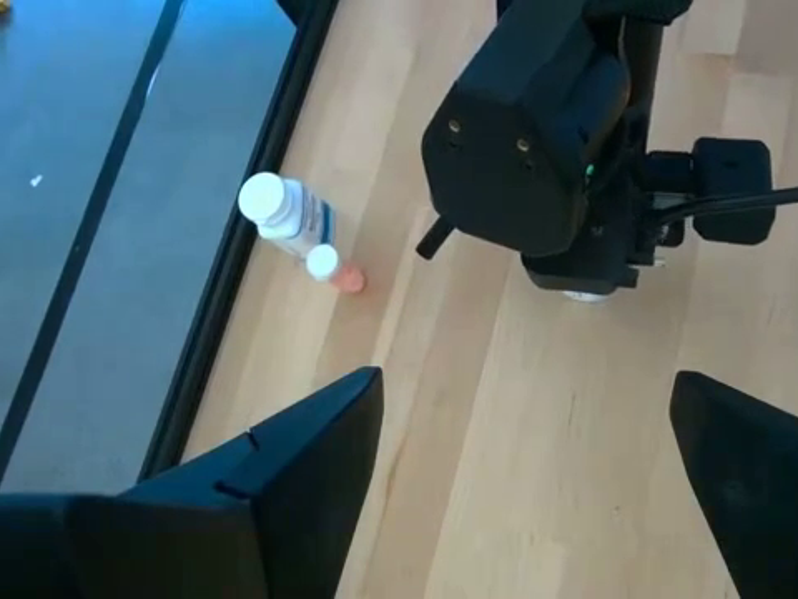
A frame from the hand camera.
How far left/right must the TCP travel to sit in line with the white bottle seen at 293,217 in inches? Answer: left 6.2in
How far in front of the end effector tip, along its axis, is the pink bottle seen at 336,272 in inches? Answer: 11.8in
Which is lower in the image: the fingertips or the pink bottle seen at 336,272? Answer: the fingertips
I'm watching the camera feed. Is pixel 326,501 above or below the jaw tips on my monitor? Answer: below
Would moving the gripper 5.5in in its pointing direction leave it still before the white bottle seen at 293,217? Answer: yes
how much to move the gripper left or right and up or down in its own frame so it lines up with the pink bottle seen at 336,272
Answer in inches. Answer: left 4.8in; down 2.4in
